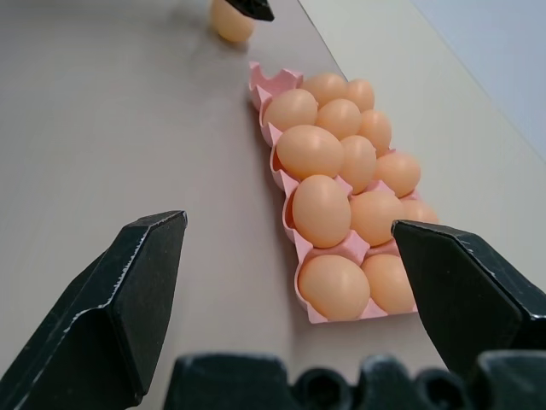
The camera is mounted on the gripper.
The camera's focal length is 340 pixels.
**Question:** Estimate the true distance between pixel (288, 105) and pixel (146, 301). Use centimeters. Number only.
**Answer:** 22.1

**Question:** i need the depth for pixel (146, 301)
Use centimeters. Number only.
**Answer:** 7.0

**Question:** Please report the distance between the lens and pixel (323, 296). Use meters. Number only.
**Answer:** 0.197

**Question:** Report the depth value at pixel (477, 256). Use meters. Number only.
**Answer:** 0.067

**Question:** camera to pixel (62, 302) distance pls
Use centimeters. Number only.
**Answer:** 5.7

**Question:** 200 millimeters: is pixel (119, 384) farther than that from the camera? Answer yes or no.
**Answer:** No.

